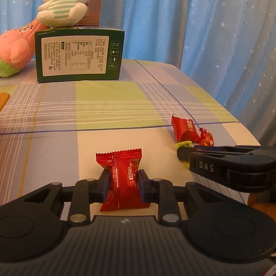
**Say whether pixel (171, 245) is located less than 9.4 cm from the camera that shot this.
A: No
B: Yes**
B

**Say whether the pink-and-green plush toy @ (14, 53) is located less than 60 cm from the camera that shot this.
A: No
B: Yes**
B

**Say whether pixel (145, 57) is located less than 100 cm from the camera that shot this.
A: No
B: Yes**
B

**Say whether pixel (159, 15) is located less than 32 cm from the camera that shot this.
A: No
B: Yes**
A

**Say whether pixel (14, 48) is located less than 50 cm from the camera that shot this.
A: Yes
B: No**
A

